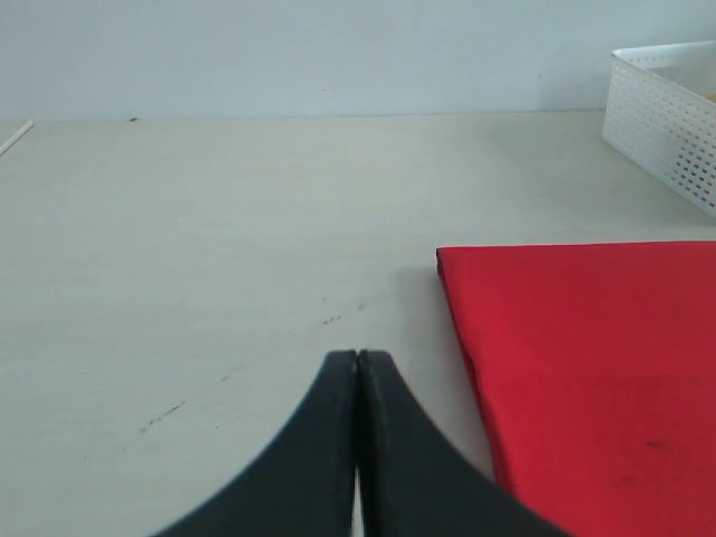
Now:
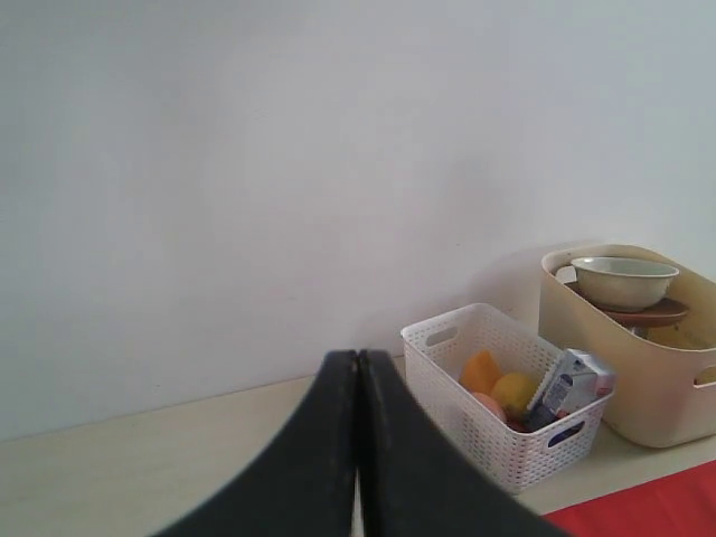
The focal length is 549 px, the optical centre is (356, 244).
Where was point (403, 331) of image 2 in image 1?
[617, 52]
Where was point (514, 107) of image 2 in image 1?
out of view
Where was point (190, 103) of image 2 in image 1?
out of view
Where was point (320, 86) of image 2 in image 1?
out of view
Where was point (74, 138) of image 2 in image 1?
out of view
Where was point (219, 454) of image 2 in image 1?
[384, 153]
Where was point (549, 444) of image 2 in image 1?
out of view
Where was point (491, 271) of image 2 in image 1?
out of view
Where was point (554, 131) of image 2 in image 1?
out of view
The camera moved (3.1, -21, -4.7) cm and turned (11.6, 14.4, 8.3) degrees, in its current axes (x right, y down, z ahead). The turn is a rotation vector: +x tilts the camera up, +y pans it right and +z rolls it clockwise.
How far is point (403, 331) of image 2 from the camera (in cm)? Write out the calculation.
Match in image 1: (617, 52)
Lens distortion: small
With the camera's turn undone = (617, 52) rotated by (-11.6, -14.4, -8.3) degrees = (436, 158)
Disparity in y = 158 - 331 = -173 px
Pixels from centre = 158 - 244 = -86 px
Depth = (focal length * move down - pixels from centre * move ahead) / disparity = (549 * (-21) - (-86) * (-4.7)) / (-173) = (-11529 - 404.2) / (-173) = -11933.2 / (-173) = 69.0 cm
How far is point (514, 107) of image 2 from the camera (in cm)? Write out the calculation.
Match in image 1: out of view, so can't triangulate
Estimated depth: about 68.5 cm
